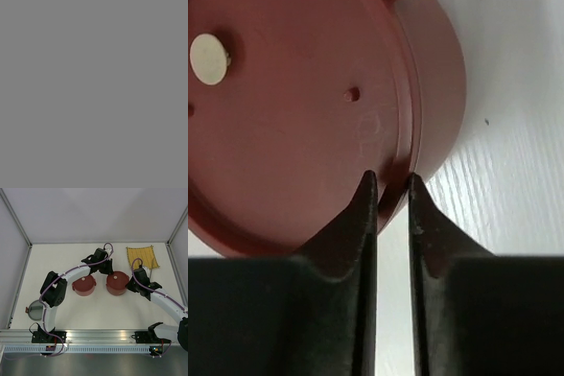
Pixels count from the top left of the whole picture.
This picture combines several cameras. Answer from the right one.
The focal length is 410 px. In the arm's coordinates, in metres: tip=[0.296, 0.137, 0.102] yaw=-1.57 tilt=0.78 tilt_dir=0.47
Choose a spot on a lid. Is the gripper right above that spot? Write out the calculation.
Lid: pixel (276, 74)
Going straight down, the gripper lands at: (393, 184)
Gap right in the image ≈ -0.053 m
Gap up in the image ≈ 0.039 m
Image right, in the arm's axes = (cos(yaw), sin(yaw)) = (cos(-1.57), sin(-1.57)) = (0.001, -1.000)
Image up, in the arm's axes = (-sin(yaw), cos(yaw)) = (1.000, 0.001)
Move = gap right * image right + gap up * image up = -0.053 * (0.001, -1.000) + 0.039 * (1.000, 0.001) = (0.039, 0.053) m
Target = tip + move = (0.296, 0.137) + (0.039, 0.053) = (0.335, 0.190) m
Length of the move = sqrt(0.039^2 + 0.053^2) = 0.066 m
Lined up (within 0.02 m)? 0.066 >= 0.02, so no
